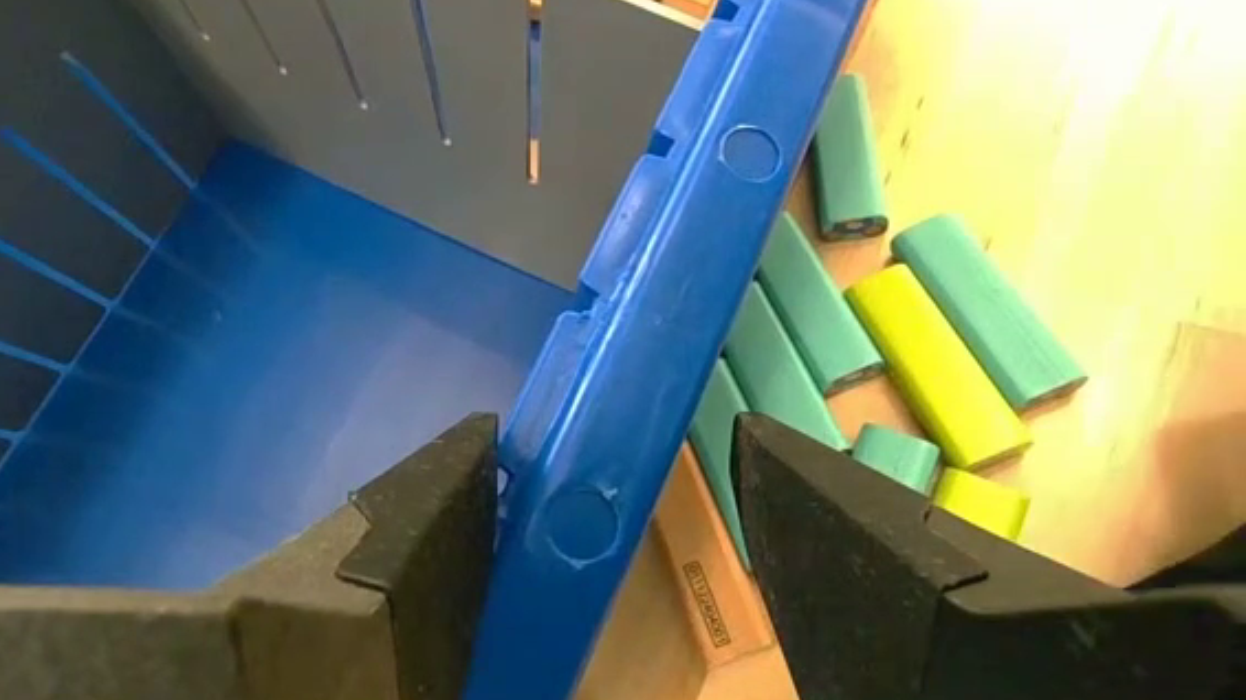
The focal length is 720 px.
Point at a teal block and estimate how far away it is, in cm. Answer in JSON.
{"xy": [1022, 357], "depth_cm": 23.5}
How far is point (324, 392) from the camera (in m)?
0.281
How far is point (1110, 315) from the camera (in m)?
0.246
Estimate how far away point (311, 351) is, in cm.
28.6
